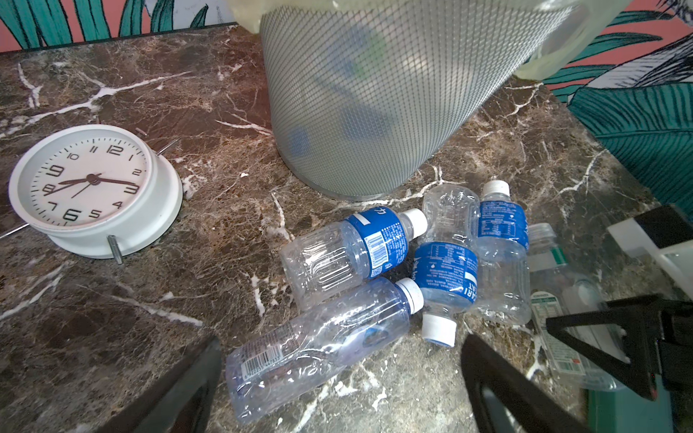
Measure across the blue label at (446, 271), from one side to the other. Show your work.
Real size ≈ 4.5 cm
Edges: (441, 289), (455, 244)
Apparent size = √((455 − 441)² + (289 − 244)²) = 47 px
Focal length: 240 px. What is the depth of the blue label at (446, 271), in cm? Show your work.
Depth = focal length × real size / apparent size = 240 × 4.5 / 47 = 23.0 cm
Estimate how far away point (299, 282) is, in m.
0.208
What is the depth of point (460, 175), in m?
0.373
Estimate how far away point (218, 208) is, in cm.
27.7
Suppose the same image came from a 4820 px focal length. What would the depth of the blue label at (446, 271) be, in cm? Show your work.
Depth = focal length × real size / apparent size = 4820 × 4.5 / 47 = 461.5 cm
